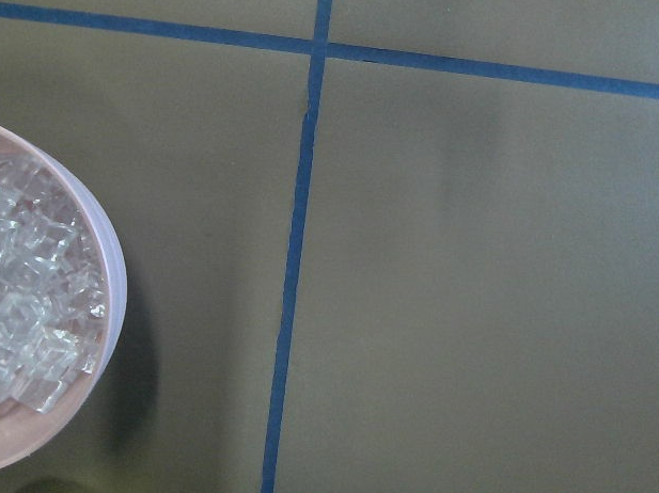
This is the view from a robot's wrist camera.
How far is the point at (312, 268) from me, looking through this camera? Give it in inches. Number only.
14.1

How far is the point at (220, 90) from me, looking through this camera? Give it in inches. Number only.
13.6

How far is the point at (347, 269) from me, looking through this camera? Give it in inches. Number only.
14.1

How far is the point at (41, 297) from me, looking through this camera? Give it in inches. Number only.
11.8

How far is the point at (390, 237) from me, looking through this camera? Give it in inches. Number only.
14.0

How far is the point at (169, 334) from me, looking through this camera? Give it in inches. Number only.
14.2

